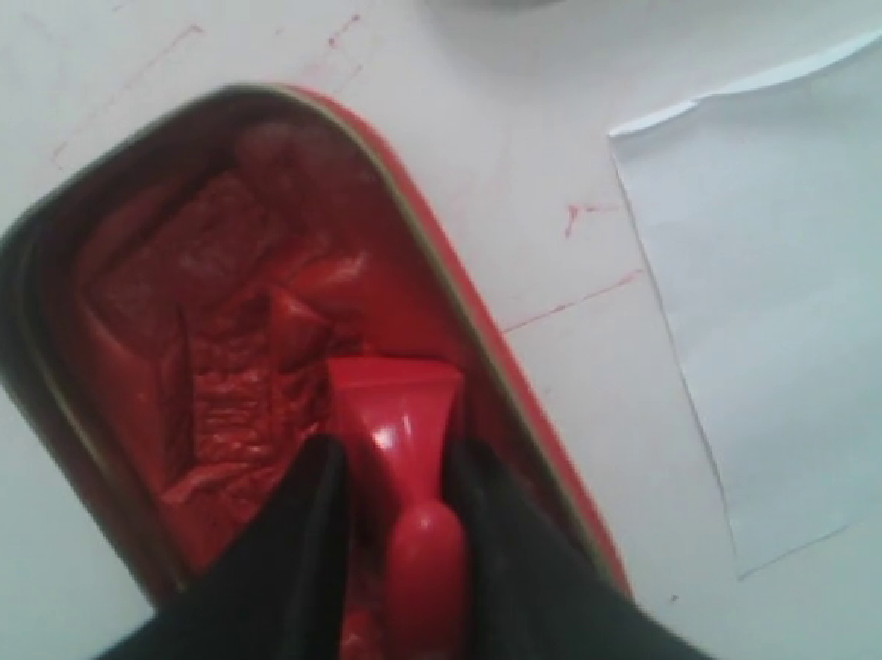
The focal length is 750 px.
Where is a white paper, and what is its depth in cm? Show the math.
Pixel: (761, 290)
Edge pixels: (742, 80), (869, 502)
Span in pixels = √((869 - 742)² + (502 - 80)²) = 441 px
Actual span ≈ 11.2 cm
Distance from the camera = focal length · actual span / span in pixels = 750 · 11.2 / 441 = 19.0 cm
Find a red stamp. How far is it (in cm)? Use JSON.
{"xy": [389, 401], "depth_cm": 11.2}
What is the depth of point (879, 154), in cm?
18.1
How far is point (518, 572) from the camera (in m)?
0.084
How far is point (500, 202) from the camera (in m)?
0.173
